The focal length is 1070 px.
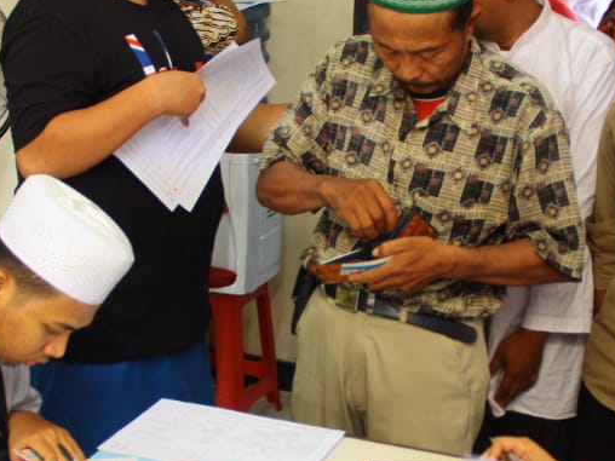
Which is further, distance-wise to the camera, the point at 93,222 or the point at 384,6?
the point at 384,6

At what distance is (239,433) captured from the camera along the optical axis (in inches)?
74.9

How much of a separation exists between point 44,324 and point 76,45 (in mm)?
645

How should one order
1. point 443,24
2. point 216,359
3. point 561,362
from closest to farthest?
1. point 443,24
2. point 561,362
3. point 216,359

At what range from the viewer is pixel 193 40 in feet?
7.79

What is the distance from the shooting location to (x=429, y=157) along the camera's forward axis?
6.81ft

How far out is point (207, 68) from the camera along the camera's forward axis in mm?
2196

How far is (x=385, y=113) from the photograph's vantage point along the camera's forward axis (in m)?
2.13

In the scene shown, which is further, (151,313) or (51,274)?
(151,313)

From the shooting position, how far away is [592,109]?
2.49 metres

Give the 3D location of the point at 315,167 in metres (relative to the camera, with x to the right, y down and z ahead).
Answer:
(0.02, -0.13, 2.25)

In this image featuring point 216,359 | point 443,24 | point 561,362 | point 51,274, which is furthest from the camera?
point 216,359

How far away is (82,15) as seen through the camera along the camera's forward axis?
2.10m

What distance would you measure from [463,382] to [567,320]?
37 centimetres

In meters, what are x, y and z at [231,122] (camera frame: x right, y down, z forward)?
(-0.15, -0.22, 2.25)

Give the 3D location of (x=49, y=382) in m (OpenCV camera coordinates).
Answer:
(-0.53, 0.31, 2.22)

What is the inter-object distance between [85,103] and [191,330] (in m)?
0.52

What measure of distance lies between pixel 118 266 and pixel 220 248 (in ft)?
5.82

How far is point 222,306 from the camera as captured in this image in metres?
3.42

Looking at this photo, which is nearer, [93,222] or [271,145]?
[93,222]

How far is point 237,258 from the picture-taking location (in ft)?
11.2

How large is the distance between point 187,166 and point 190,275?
0.78 feet

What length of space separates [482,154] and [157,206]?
66 centimetres
